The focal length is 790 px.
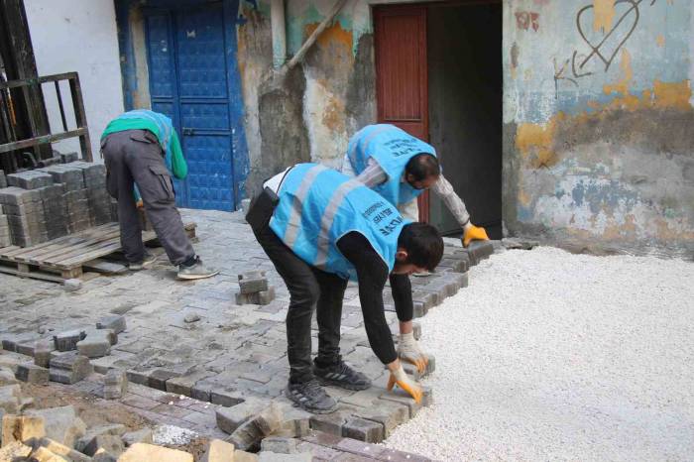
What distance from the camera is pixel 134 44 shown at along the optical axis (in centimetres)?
1035

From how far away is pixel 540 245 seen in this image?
7.71m

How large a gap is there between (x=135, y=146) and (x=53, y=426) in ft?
12.3

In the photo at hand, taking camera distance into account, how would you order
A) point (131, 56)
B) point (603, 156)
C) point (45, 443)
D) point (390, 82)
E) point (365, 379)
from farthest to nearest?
1. point (131, 56)
2. point (390, 82)
3. point (603, 156)
4. point (365, 379)
5. point (45, 443)

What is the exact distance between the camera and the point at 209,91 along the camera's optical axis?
9867mm

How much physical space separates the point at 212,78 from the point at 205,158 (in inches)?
39.9

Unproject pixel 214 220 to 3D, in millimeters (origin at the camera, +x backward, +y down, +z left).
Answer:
(-9695, -127, 1620)

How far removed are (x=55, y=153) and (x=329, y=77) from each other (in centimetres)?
330

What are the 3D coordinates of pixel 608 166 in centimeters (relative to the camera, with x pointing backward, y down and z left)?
(-721, -59, -238)

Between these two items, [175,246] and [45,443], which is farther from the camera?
[175,246]

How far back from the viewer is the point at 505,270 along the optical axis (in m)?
7.00

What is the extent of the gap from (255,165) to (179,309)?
139 inches

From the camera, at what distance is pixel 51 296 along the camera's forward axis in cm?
701

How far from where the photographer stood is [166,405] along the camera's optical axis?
4.73 m

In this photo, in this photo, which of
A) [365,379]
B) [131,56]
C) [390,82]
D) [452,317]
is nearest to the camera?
[365,379]

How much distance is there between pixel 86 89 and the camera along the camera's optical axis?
405 inches

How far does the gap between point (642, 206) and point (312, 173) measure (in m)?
4.01

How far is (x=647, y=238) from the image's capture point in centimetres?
715

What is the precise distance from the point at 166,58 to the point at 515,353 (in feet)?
21.9

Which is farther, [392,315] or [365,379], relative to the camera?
[392,315]

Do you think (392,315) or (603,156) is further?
(603,156)

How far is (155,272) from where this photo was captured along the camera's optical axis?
763 centimetres

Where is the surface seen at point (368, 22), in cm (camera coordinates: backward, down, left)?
(-835, -220, -22)
